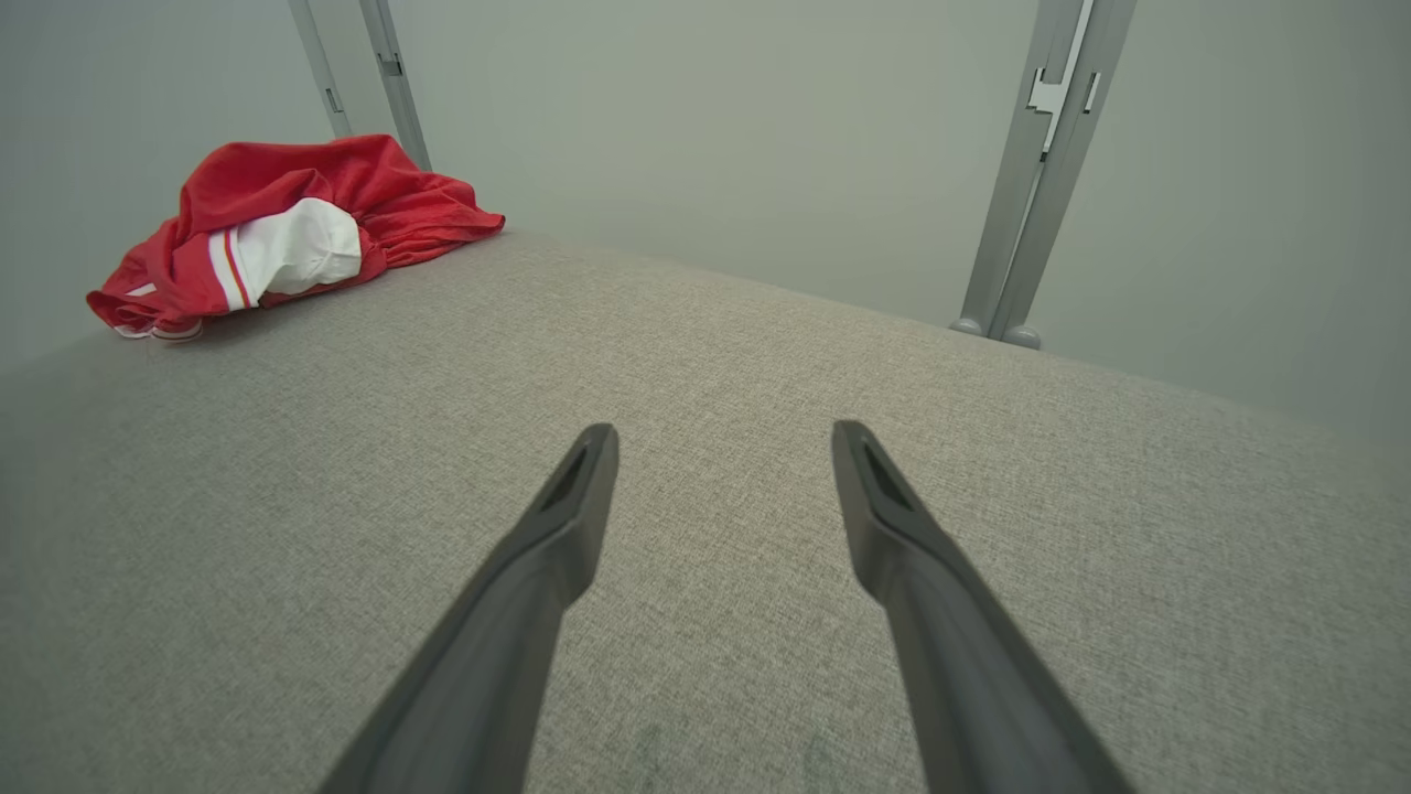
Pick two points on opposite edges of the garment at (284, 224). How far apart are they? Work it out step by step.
Actual size ≈ 11.7 cm
Endpoints: (258, 144), (307, 295)
Size in the image = √((307 - 258)² + (295 - 144)²) = 159 px
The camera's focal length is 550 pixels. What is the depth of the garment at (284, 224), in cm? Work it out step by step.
Distance from the camera = focal length × actual size / size in the image = 550 × 11.7 / 159 = 40.5 cm
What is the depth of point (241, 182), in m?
0.373
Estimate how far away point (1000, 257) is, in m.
0.552
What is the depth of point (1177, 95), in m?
0.427
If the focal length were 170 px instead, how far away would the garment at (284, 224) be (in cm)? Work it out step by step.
Distance from the camera = focal length × actual size / size in the image = 170 × 11.7 / 159 = 12.5 cm
